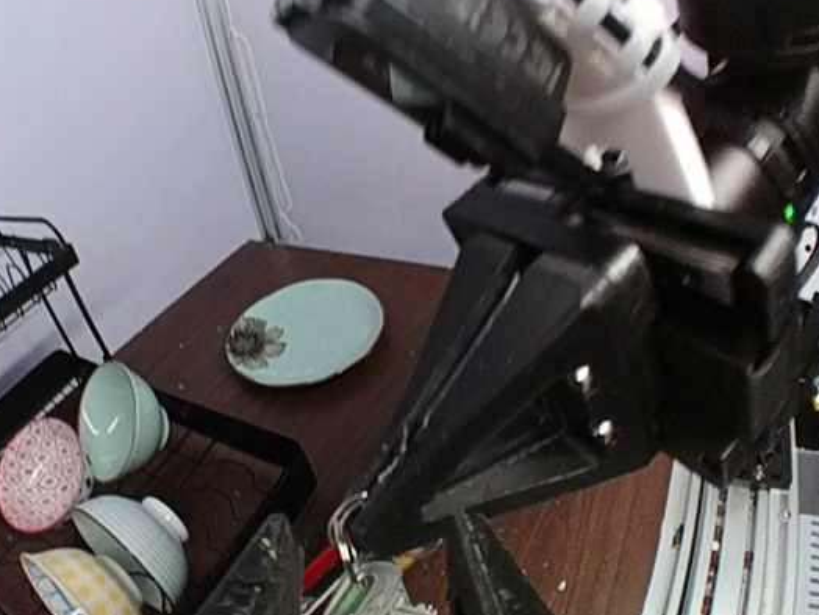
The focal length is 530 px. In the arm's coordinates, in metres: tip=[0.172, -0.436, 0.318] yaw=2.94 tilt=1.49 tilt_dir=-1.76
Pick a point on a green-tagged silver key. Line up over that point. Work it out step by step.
Green-tagged silver key: pixel (374, 601)
Going straight down, the gripper lands at: (395, 596)
Error right in the image ≈ -0.005 m
Error up in the image ≈ 0.000 m
Image right, in the arm's axes = (cos(yaw), sin(yaw)) = (cos(2.94), sin(2.94)) = (-0.980, 0.200)
Image up, in the arm's axes = (-sin(yaw), cos(yaw)) = (-0.200, -0.980)
Move = error right * image right + error up * image up = -0.005 * (-0.980, 0.200) + 0.000 * (-0.200, -0.980) = (0.005, -0.001) m
New position = tip + move = (0.172, -0.436) + (0.005, -0.001) = (0.177, -0.437) m
Length of the move = sqrt(0.005^2 + (-0.001)^2) = 0.005 m
Lined up already (within 0.02 m)? 0.005 < 0.02, so yes
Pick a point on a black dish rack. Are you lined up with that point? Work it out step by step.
Black dish rack: pixel (227, 473)
Going straight down, the gripper lands at: (395, 596)
Error right in the image ≈ -0.189 m
Error up in the image ≈ 0.246 m
Image right, in the arm's axes = (cos(yaw), sin(yaw)) = (cos(2.94), sin(2.94)) = (-0.980, 0.200)
Image up, in the arm's axes = (-sin(yaw), cos(yaw)) = (-0.200, -0.980)
Move = error right * image right + error up * image up = -0.189 * (-0.980, 0.200) + 0.246 * (-0.200, -0.980) = (0.136, -0.279) m
New position = tip + move = (0.172, -0.436) + (0.136, -0.279) = (0.308, -0.715) m
Length of the move = sqrt(0.136^2 + (-0.279)^2) = 0.310 m
Lined up (within 0.02 m)? 0.310 >= 0.02, so no
